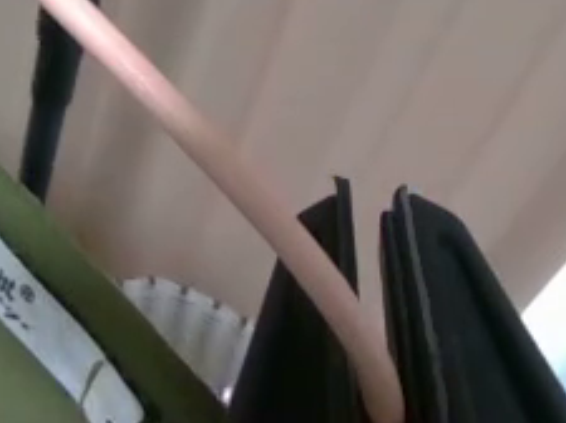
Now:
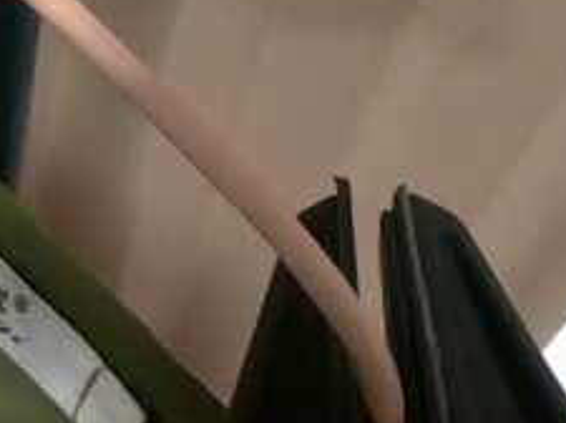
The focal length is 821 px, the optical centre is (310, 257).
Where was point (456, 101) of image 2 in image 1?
[479, 16]
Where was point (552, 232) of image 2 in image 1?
[561, 168]
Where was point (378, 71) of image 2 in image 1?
out of view
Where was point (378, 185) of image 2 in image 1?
[401, 90]
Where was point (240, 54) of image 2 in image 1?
out of view
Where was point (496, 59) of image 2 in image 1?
out of view
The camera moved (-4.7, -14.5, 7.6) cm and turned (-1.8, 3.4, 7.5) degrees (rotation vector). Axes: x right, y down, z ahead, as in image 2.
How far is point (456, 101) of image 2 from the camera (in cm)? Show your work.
Match in image 1: (479, 16)
Lens distortion: small
Without the rotation = (479, 16) rotated by (1.8, -3.4, -7.5) degrees = (396, -27)
Disparity in y = -27 − 101 = -128 px
Pixels from centre = -27 − 257 = -284 px
Depth = (focal length × move down − pixels from centre × move ahead) / disparity = (821 × (-14.5) − (-284) × 7.6) / (-128) = (-11904.5 − (-2158.4)) / (-128) = -9746.1 / (-128) = 76.1 cm
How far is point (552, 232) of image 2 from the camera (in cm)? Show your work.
Match in image 1: (561, 168)
Lens distortion: small
Without the rotation = (561, 168) rotated by (1.8, -3.4, -7.5) degrees = (495, 115)
Disparity in y = 115 − 232 = -117 px
Pixels from centre = 115 − 257 = -142 px
Depth = (focal length × move down − pixels from centre × move ahead) / disparity = (821 × (-14.5) − (-142) × 7.6) / (-117) = (-11904.5 − (-1079.2)) / (-117) = -10825.3 / (-117) = 92.5 cm
